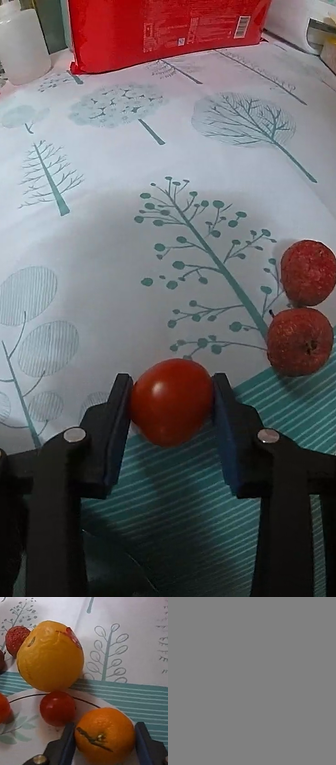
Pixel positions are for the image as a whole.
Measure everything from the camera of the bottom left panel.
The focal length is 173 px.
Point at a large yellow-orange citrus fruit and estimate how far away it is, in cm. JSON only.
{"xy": [51, 656], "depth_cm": 11.0}
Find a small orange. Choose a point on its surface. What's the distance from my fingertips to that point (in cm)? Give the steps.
Where the fingertips would meet: at (106, 729), depth ~ 12.9 cm
Small orange: at (105, 736), depth ~ 9.7 cm
Forward = object depth - fingertip depth = 9.7 - 12.9 = -3.2 cm
Right of the fingertips ~ -0.1 cm
Down from the fingertips ~ -0.5 cm
Straight-line distance = sqrt(forward**2 + right**2 + down**2) = sqrt((-3.2)**2 + (-0.1)**2 + (-0.5)**2) = 3.2 cm
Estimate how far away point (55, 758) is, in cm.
7.9
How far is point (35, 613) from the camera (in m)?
0.20
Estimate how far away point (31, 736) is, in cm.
13.0
